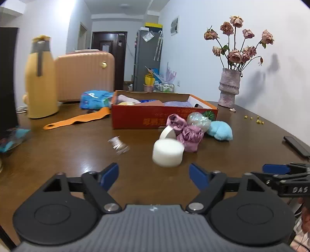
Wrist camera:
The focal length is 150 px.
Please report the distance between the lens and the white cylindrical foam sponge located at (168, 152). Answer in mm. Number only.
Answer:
255
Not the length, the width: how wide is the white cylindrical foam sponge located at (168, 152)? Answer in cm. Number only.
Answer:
6
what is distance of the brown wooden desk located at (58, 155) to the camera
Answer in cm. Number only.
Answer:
25
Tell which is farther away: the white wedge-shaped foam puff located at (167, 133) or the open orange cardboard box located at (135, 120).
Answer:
open orange cardboard box
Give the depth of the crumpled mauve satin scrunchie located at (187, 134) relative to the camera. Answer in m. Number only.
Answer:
0.33
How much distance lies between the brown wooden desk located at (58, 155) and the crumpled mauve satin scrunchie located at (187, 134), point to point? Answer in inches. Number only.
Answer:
11
